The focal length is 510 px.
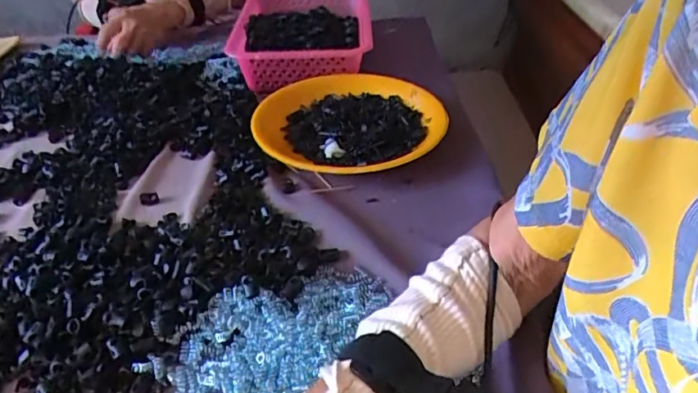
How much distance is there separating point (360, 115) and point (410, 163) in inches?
5.63

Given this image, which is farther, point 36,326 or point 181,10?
point 181,10

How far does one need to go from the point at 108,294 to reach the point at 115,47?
1.865ft

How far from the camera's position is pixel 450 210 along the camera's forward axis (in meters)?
0.57

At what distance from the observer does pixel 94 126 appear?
2.312ft

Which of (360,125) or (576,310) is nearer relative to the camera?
(576,310)

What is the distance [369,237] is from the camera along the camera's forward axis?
0.54m

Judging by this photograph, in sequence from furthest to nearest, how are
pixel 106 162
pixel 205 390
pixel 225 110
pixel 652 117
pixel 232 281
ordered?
pixel 225 110 > pixel 106 162 > pixel 232 281 > pixel 205 390 > pixel 652 117

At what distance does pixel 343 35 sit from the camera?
0.85 metres

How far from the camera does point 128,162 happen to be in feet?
2.06

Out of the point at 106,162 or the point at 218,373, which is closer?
the point at 218,373

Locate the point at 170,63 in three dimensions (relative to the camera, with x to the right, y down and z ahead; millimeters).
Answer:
(-287, -215, 823)

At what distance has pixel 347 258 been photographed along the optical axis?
508 millimetres

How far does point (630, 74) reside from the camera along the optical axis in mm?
240

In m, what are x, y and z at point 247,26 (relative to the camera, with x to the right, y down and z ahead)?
(-0.163, -0.273, 0.820)

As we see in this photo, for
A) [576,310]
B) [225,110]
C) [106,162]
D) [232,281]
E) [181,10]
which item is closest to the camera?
[576,310]

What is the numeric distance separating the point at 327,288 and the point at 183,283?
129 mm

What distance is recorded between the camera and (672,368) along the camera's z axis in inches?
9.30

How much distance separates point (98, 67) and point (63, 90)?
61 millimetres

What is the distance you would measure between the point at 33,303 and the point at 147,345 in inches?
4.54

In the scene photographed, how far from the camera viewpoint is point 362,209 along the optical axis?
0.58 metres

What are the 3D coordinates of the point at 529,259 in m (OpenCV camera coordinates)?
(0.118, 0.041, 0.334)

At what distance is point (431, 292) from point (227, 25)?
896 millimetres
